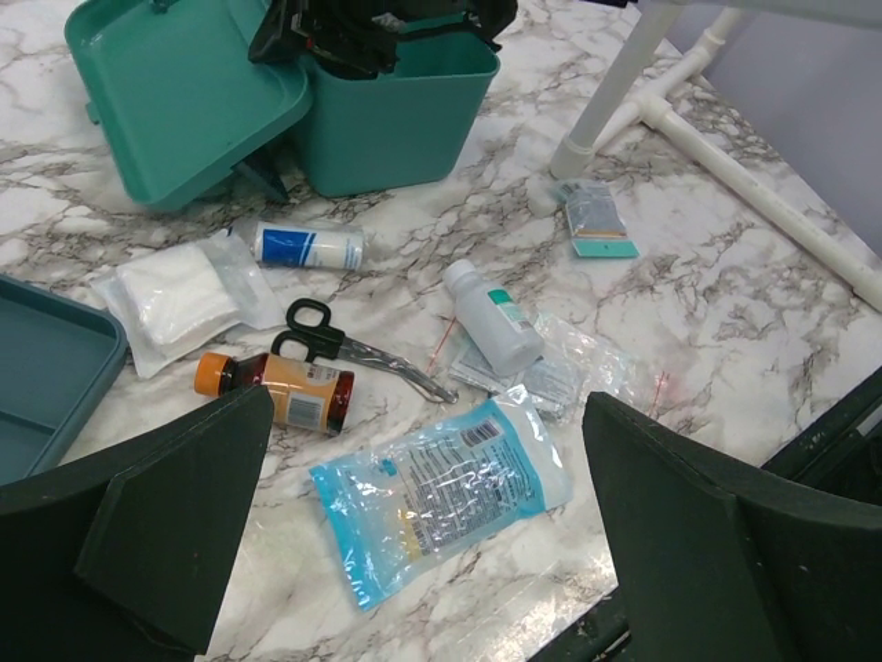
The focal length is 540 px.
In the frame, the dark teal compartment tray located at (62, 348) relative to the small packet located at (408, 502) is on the left.
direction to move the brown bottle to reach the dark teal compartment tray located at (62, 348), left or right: left
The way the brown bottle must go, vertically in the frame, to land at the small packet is down.
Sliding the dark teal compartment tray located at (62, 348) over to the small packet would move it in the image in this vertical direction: down.
